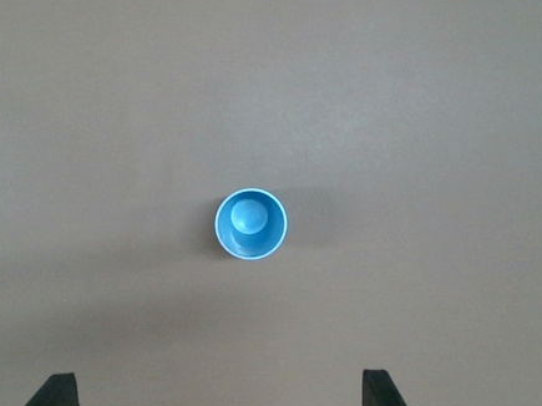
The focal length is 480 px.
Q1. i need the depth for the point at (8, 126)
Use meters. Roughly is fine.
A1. 0.60 meters.

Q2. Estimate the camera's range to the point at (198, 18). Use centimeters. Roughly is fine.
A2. 60 centimeters.

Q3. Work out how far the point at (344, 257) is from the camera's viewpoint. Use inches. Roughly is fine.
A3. 25 inches.

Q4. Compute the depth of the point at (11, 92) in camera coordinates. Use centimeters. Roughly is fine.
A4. 60 centimeters.

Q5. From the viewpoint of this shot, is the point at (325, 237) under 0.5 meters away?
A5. No.

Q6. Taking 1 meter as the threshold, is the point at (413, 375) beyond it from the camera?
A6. No.

